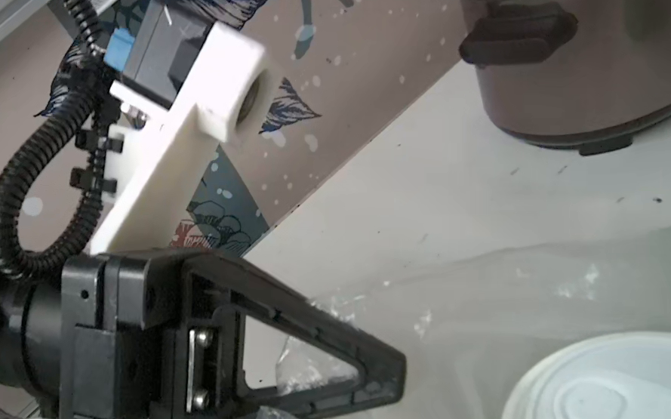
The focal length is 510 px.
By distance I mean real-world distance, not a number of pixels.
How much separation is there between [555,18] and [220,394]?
40.8 cm

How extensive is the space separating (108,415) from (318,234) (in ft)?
1.63

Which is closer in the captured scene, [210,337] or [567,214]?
[210,337]

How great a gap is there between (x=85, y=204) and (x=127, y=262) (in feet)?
0.19

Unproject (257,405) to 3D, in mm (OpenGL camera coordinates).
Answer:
(-28, -67, -179)

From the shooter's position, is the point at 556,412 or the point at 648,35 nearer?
the point at 556,412

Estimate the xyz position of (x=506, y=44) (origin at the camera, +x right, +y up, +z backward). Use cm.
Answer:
(12.5, 11.6, -48.2)

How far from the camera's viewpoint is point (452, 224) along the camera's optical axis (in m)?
0.56

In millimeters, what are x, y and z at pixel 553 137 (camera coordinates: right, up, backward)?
(186, 54, -550)

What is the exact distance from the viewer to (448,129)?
683mm

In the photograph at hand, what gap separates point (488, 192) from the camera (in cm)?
57.9

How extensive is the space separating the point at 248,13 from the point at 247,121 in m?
0.51

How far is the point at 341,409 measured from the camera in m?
0.17

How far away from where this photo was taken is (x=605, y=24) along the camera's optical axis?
0.48m

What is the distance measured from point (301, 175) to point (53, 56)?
36.9cm

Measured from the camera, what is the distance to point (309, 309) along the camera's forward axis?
176 mm

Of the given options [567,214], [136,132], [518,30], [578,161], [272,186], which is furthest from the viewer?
[272,186]

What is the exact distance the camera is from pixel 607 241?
484 mm

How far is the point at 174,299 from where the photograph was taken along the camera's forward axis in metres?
0.16

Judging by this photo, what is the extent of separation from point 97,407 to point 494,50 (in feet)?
1.43

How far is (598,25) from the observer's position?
47.9 cm

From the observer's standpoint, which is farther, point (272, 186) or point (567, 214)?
point (272, 186)

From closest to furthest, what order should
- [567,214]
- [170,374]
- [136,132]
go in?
[170,374]
[136,132]
[567,214]
